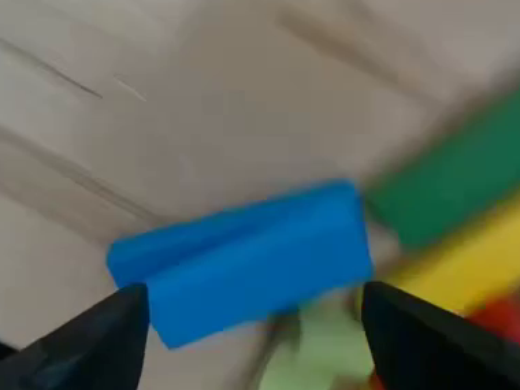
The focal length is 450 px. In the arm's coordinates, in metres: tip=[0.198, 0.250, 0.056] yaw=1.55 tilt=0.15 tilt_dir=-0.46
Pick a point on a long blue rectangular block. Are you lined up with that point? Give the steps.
Long blue rectangular block: at (244, 266)
Spot straight below the gripper: (265, 238)
Error right in the picture: about -0.006 m
Error up in the picture: about -0.009 m
Picture right, in the arm's axes = (cos(yaw), sin(yaw)) = (cos(1.55), sin(1.55)) = (0.021, 1.000)
Picture up, in the arm's axes = (-sin(yaw), cos(yaw)) = (-1.000, 0.021)
Move = error right * picture right + error up * picture up = -0.006 * (0.021, 1.000) + (-0.009) * (-1.000, 0.021) = (0.009, -0.006) m
Goal = tip + move = (0.198, 0.250) + (0.009, -0.006) = (0.207, 0.244) m
Length of the move = sqrt(0.009^2 + (-0.006)^2) = 0.011 m
Lined up (within 0.02 m)? 0.011 < 0.02, so yes
